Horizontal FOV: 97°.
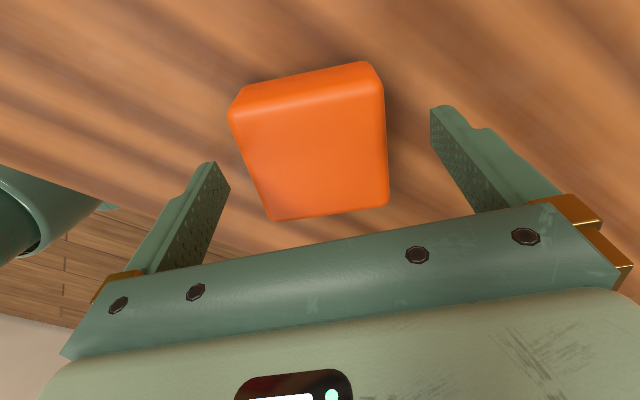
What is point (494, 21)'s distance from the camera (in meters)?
0.173

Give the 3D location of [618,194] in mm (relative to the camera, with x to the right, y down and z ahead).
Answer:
(267, -5, 256)

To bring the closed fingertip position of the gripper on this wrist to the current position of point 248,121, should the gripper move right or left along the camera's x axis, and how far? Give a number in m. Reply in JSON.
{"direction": "left", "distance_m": 0.040}

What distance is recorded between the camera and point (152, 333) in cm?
6.1

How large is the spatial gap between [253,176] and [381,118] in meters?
0.086

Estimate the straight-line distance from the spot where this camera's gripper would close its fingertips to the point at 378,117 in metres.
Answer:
0.039

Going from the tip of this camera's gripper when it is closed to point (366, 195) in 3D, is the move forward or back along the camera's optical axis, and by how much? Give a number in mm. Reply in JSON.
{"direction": "forward", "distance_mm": 41}

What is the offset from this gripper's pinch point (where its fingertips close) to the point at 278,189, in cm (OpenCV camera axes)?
(-2.8, 1.8, 3.8)

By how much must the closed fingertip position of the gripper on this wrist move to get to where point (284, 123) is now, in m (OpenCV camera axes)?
(-0.020, -0.018, 0.009)

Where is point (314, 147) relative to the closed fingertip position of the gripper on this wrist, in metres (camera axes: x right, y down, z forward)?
(-0.004, -0.006, 0.019)

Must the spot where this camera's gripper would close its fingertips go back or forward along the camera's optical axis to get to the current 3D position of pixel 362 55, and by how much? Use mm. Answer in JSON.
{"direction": "forward", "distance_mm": 34}

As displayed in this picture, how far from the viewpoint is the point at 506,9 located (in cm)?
16.9

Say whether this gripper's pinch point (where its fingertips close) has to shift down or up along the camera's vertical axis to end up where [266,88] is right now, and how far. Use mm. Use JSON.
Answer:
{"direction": "up", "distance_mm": 42}

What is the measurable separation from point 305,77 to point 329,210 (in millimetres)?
87

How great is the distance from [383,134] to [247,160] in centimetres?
8.3

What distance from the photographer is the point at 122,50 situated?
182 millimetres

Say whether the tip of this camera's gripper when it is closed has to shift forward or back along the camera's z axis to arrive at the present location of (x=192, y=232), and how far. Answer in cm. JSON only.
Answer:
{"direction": "back", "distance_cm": 3.1}

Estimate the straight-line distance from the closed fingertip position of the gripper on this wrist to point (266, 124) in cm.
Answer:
3.6

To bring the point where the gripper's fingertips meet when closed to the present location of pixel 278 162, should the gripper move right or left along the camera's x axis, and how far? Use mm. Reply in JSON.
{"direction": "left", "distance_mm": 26}

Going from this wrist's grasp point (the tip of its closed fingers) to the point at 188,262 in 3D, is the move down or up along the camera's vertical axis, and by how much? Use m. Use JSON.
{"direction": "down", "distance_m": 0.050}
